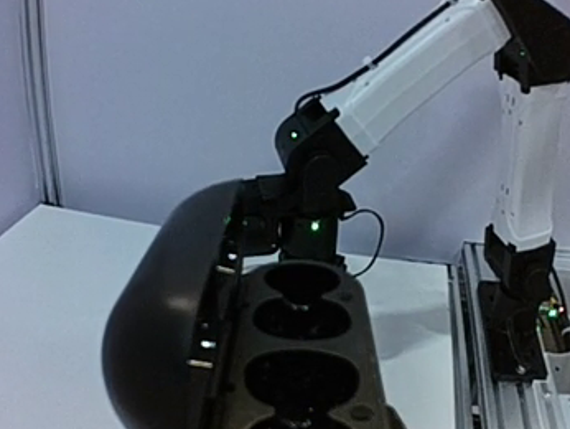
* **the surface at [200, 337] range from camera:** 8.6 centimeters
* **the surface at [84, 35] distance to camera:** 84.5 centimeters
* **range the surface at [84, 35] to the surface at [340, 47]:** 41.8 centimeters
